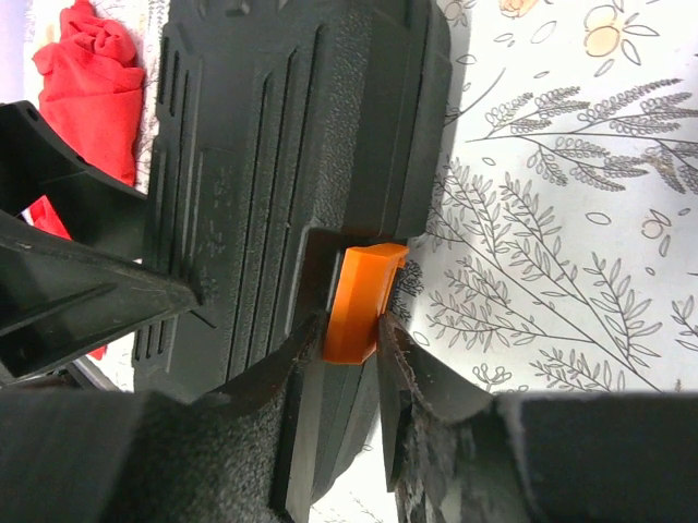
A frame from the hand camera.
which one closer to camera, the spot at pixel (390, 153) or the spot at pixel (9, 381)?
The spot at pixel (390, 153) is in front.
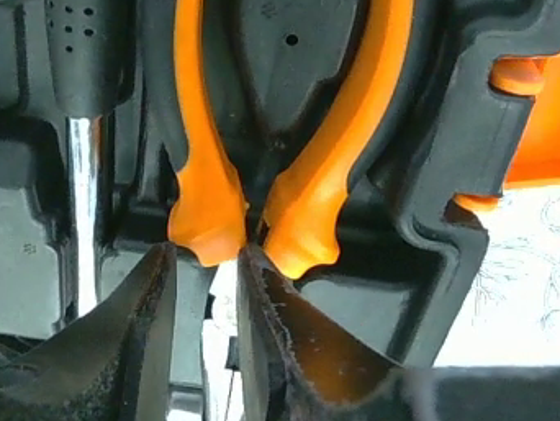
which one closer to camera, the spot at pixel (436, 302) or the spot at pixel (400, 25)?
The spot at pixel (400, 25) is in front.
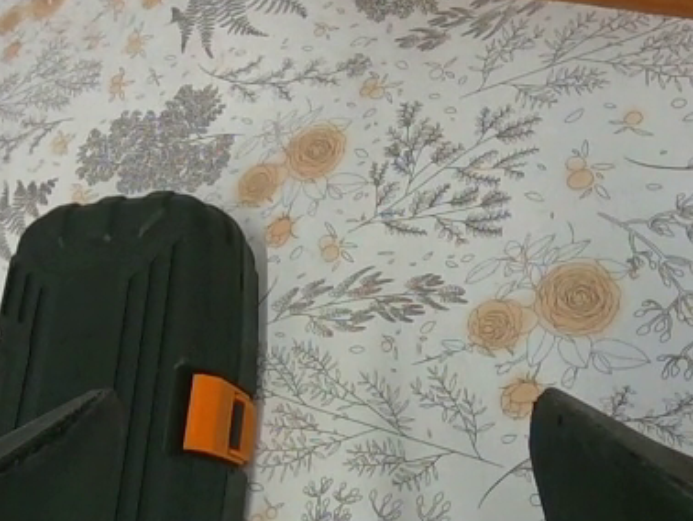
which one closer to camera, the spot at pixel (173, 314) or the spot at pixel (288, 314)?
The spot at pixel (173, 314) is in front.
